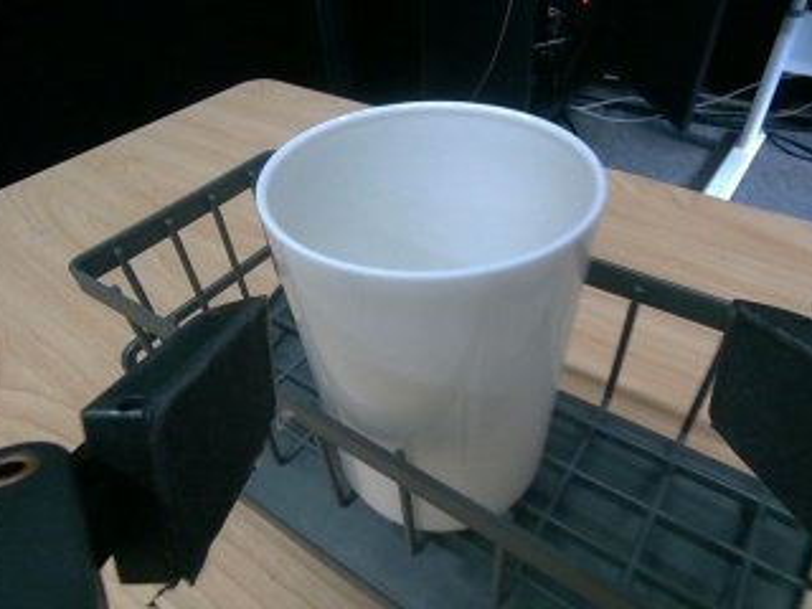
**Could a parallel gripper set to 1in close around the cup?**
no

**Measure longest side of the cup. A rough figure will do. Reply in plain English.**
Lengthwise, the cup comes in at around 3in.

